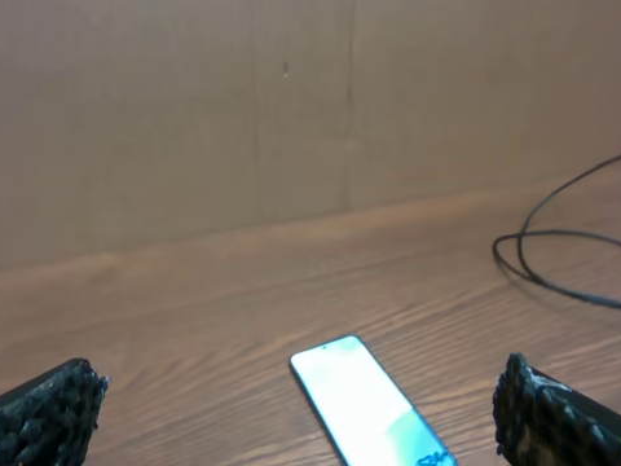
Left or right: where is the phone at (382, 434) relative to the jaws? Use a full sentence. To center on the phone, the arm must translate right.
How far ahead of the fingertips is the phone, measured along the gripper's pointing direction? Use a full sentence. Measured along the approach axis, the fingertips are short of the phone by 0.156 m.
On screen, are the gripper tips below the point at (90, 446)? No.
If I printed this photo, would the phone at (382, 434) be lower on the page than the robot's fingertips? Yes.
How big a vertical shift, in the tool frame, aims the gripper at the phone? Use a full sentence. To line the gripper up with the phone in its own frame, it must move 0.214 m down.
